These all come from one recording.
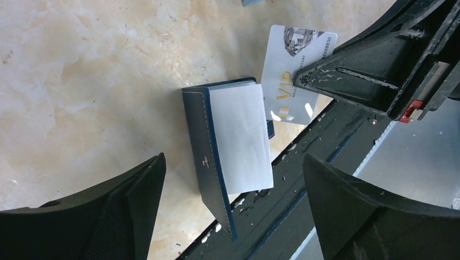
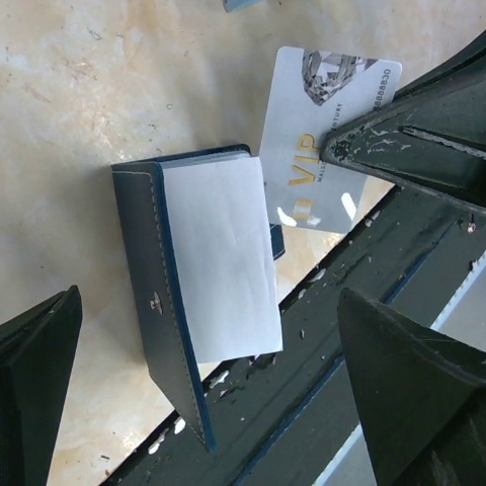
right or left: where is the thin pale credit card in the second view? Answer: Right.
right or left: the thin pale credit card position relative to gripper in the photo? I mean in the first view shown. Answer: Right.
